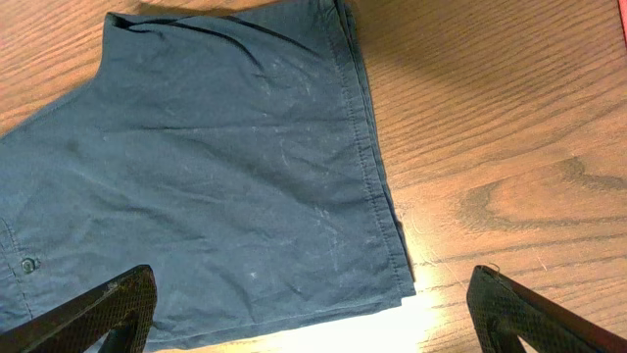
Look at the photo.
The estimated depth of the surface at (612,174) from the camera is 23.7cm.
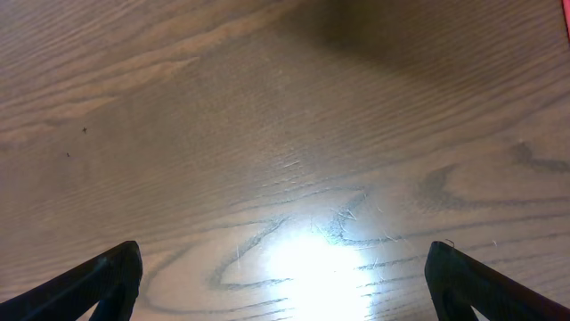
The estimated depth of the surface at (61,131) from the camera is 33.8cm.
